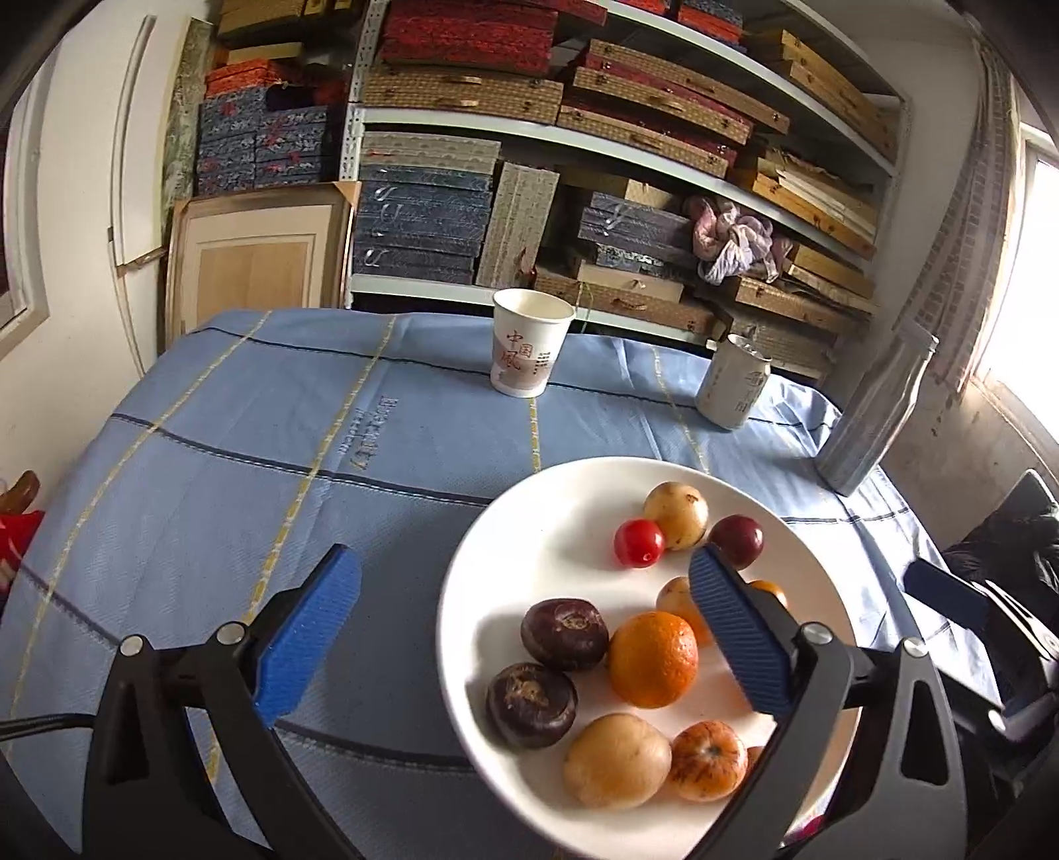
> From the camera's view, the space between the silver bottle at [866, 431] and the tan fruit at [674, 599] lies on which side of the tan fruit at [674, 599], right or left?
right
> Suppose a coordinate system puts the paper cup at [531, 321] at a higher x than the silver bottle at [866, 431]. Toward which image side, right or left, does x increase?
left
> If the paper cup were tagged 'large' and the red tomato at [637, 538] tagged 'small', would the tags be wrong?
no
> At the same distance, could all of the paper cup be captured in a frame sized to just contain the red tomato at [637, 538]?
no
